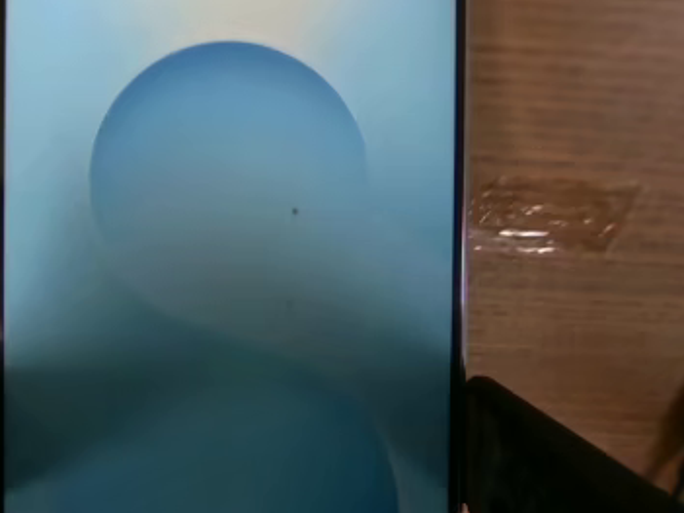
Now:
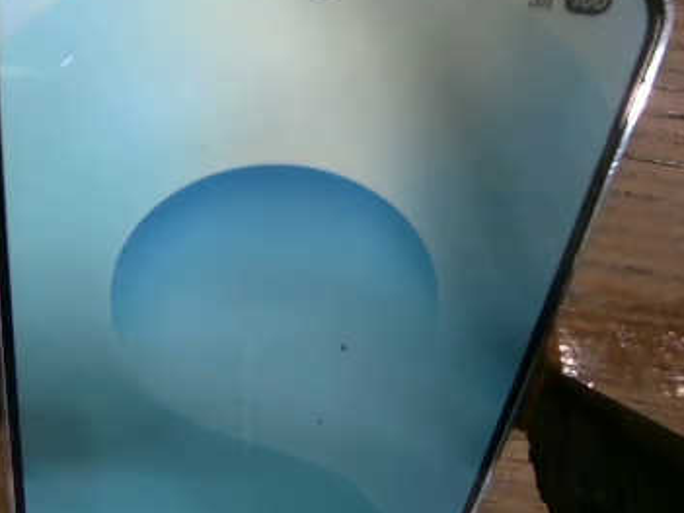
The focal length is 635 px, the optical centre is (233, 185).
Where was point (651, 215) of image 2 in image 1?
[483, 118]
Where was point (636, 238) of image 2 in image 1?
[475, 136]
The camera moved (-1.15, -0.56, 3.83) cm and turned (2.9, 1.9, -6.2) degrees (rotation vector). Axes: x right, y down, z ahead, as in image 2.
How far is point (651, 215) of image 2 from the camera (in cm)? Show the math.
Match in image 1: (483, 118)
Lens distortion: small
With the camera's turn undone = (483, 118) rotated by (-2.9, -1.9, 6.2) degrees = (462, 177)
Shift in x = 462 - 651 = -189 px
Pixels from centre = 462 - 233 = 229 px
Depth = (focal length * move right - pixels from centre * move ahead) / shift = (635 * (-1.15) - 229 * 3.83) / (-189) = (-730.25 - 877.07) / (-189) = -1607.32 / (-189) = 8.5 cm
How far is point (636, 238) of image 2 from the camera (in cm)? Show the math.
Match in image 1: (475, 136)
Lens distortion: small
With the camera's turn undone = (475, 136) rotated by (-2.9, -1.9, 6.2) degrees = (453, 193)
Shift in x = 453 - 636 = -183 px
Pixels from centre = 453 - 233 = 220 px
Depth = (focal length * move right - pixels from centre * move ahead) / shift = (635 * (-1.15) - 220 * 3.83) / (-183) = (-730.25 - 842.6) / (-183) = -1572.85 / (-183) = 8.6 cm
